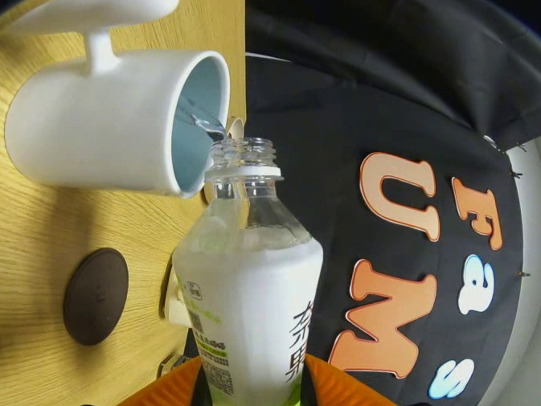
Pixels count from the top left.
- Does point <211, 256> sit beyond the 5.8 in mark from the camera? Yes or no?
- No.
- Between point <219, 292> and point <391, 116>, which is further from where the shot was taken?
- Point <391, 116>.
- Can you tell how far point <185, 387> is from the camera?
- 3.3 in.
